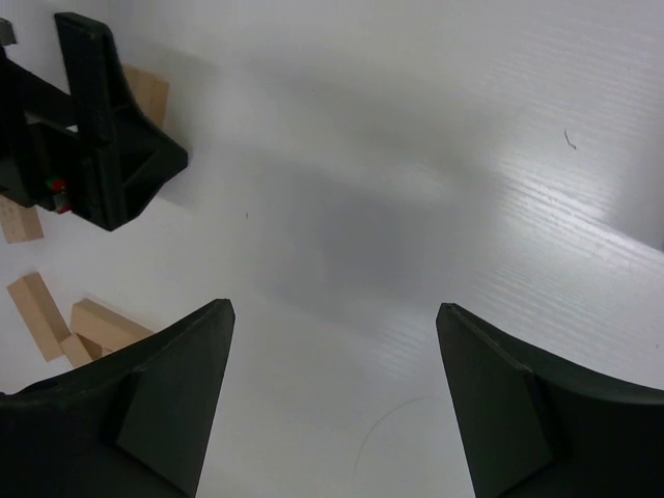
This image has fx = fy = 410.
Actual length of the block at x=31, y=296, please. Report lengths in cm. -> ~7.4 centimetres
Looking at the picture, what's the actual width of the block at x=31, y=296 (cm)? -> ~2.9 centimetres
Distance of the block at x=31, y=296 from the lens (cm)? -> ~34.4 centimetres
